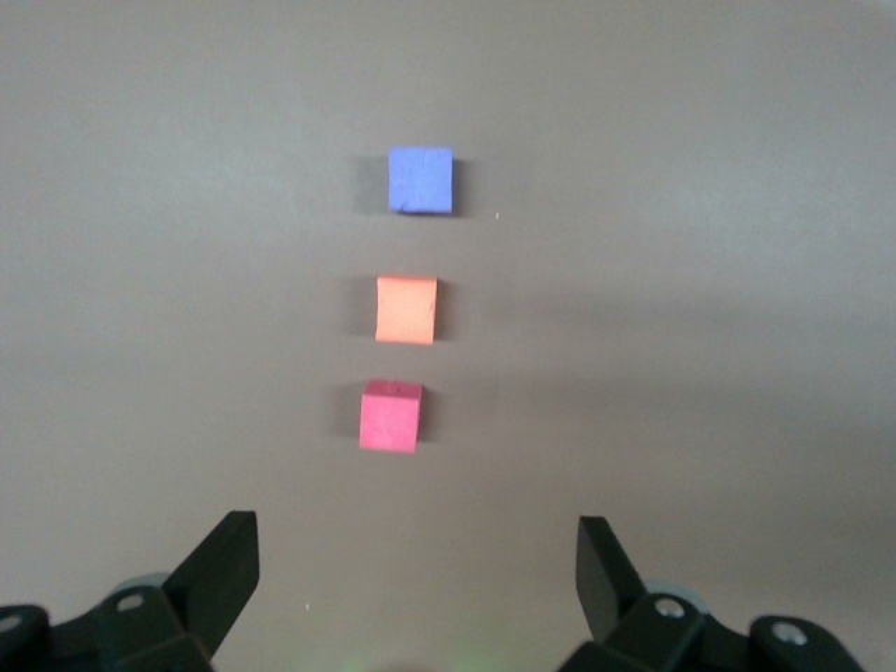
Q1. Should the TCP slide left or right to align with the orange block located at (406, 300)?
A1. left

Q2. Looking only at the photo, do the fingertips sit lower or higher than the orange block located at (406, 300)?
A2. lower

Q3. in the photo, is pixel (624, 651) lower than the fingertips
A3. yes

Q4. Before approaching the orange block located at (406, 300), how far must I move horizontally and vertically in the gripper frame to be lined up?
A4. left: 36 mm, then up: 70 mm

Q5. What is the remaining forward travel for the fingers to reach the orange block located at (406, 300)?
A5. about 392 mm

